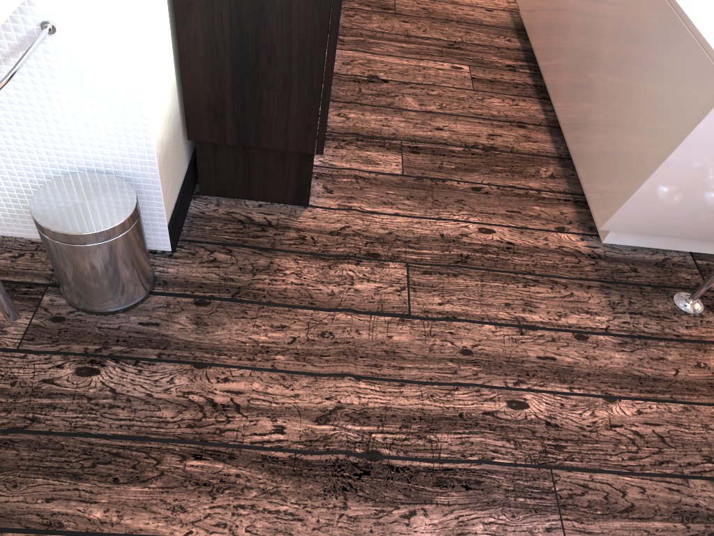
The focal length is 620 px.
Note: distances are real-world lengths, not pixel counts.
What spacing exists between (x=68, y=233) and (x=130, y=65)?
358 millimetres

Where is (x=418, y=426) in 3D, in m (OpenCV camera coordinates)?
(0.14, 0.30, 1.40)

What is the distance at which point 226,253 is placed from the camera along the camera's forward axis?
168cm

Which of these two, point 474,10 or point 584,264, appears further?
point 474,10

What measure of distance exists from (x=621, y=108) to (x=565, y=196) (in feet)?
1.32

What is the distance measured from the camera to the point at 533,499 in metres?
1.33

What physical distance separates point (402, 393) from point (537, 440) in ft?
1.07

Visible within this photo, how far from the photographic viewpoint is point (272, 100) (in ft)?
5.09

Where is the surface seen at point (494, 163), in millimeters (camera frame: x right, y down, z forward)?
(473, -445, 2133)

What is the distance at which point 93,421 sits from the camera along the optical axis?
131cm

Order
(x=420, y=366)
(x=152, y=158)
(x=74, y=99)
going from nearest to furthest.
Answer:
(x=74, y=99)
(x=152, y=158)
(x=420, y=366)

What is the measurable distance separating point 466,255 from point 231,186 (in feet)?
2.34

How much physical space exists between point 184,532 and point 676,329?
1.37 meters

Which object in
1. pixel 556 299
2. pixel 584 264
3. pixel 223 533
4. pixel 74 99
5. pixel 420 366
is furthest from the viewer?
pixel 584 264

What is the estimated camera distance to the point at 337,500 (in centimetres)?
127

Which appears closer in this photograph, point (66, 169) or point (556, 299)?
point (66, 169)

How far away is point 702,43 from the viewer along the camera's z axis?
136cm

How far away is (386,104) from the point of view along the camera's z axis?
7.59 feet

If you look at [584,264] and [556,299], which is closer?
[556,299]

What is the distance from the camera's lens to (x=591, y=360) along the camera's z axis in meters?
1.59

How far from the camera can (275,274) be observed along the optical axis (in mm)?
1650

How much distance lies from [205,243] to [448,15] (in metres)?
1.91

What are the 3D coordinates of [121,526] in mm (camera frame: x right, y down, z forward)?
(-452, 448, 1186)
